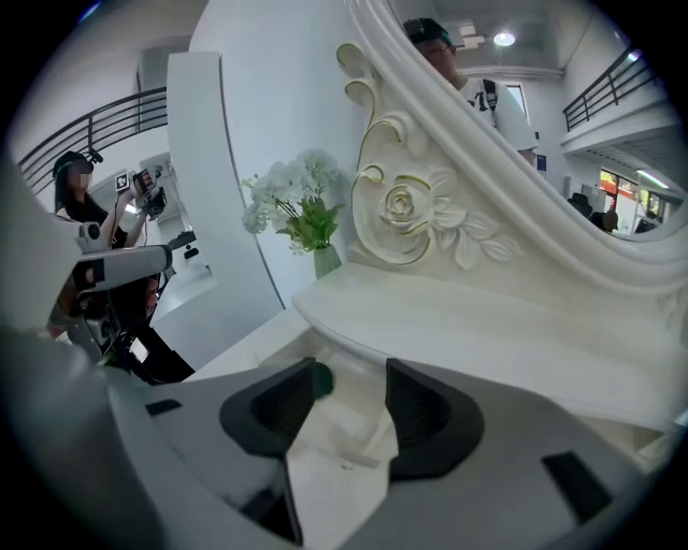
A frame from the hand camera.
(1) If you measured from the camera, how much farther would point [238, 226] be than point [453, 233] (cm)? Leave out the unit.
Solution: 46.8
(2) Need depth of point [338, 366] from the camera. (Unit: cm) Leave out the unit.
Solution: 20.4
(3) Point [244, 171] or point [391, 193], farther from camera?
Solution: point [244, 171]
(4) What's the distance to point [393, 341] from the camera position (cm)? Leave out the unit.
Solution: 13.9
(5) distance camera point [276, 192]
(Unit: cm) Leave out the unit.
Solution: 17.1
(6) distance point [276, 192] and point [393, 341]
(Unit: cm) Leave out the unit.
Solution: 20.5
